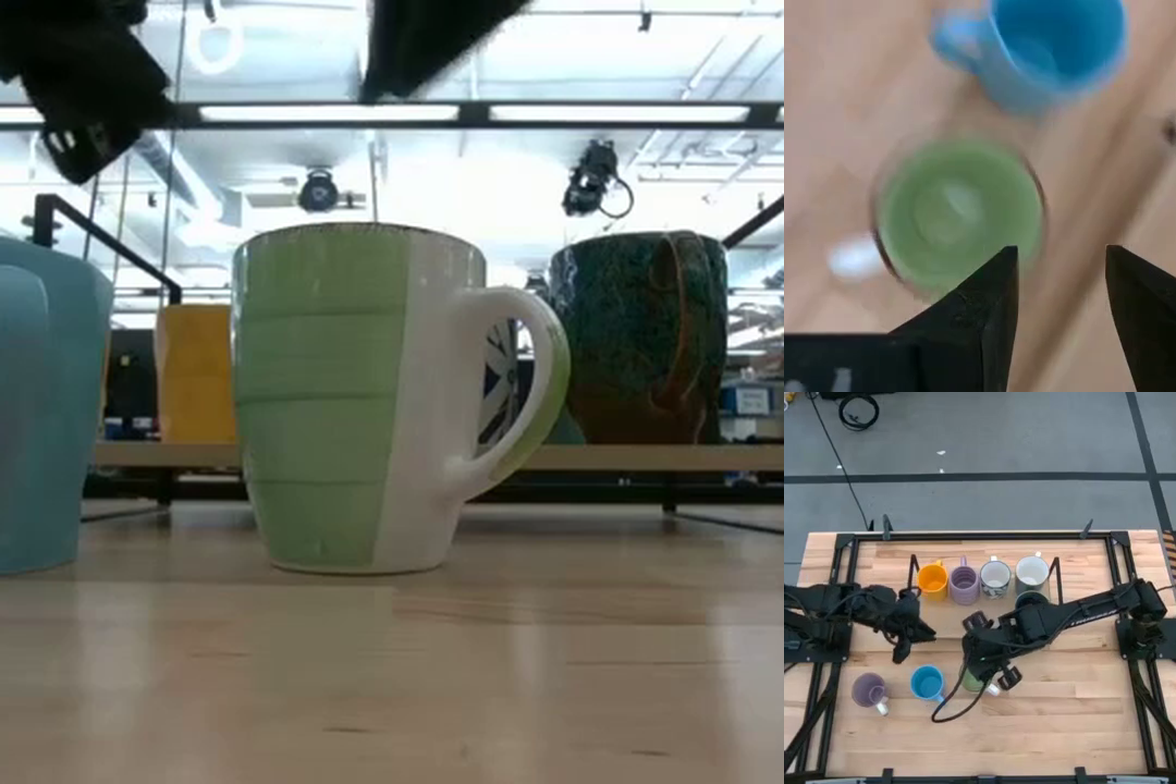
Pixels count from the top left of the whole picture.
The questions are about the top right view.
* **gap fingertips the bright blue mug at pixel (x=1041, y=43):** 22.8 centimetres.
